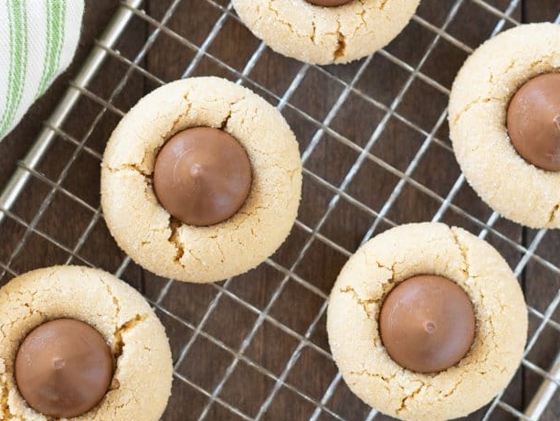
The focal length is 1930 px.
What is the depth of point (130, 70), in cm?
45.0
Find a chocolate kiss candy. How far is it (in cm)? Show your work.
Pixel: (427, 323)
Opposite edges: (422, 372), (430, 274)
Apparent size = sqrt((430 - 422)^2 + (372 - 274)^2) = 98 px
Physical size ≈ 2.2 cm
Depth = focal length * physical size / apparent size = 1930 * 2.2 / 98 = 43.3 cm
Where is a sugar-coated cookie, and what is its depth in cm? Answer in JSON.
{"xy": [57, 383], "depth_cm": 42.2}
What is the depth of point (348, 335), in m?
0.43
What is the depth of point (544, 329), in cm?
45.7
